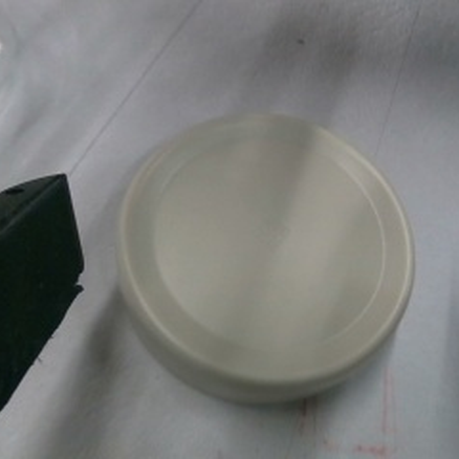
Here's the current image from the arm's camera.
Please tell me the depth of the cream jar lid near 266,253 as seen from the camera. Answer in mm. Answer: About 110 mm
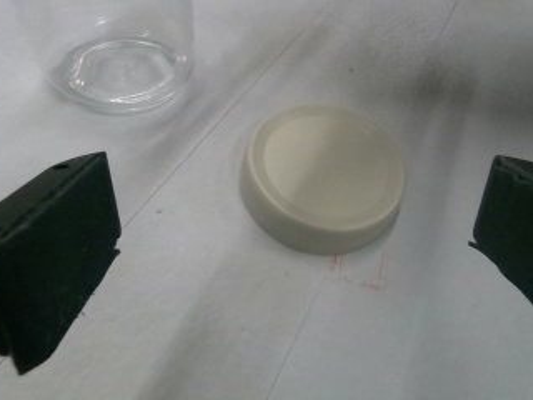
Please tell me the depth of the cream round lid near 323,177 as seen from the camera. Answer in mm. Answer: About 174 mm
